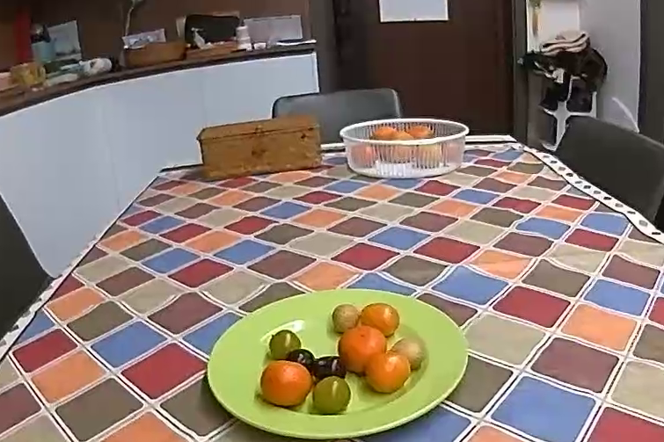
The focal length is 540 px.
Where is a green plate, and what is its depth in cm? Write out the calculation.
Location: (238, 360)
Edge pixels: (206, 376), (467, 353)
Size in the image = √((467 - 206)² + (376 - 353)²) = 262 px
Actual size ≈ 21.8 cm
Depth = focal length × actual size / size in the image = 540 × 21.8 / 262 = 44.9 cm
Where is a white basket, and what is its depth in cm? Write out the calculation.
Location: (434, 154)
Edge pixels: (346, 148), (463, 148)
Size in the image = 463 - 346 = 117 px
Actual size ≈ 23.0 cm
Depth = focal length × actual size / size in the image = 540 × 23.0 / 117 = 106.2 cm
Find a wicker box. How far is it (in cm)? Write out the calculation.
Location: (282, 142)
Edge pixels: (201, 154), (319, 139)
Size in the image = √((319 - 201)² + (154 - 139)²) = 119 px
Actual size ≈ 24.9 cm
Depth = focal length × actual size / size in the image = 540 × 24.9 / 119 = 113.0 cm
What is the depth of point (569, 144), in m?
1.021
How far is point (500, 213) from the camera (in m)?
0.796
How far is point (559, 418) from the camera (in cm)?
38.6
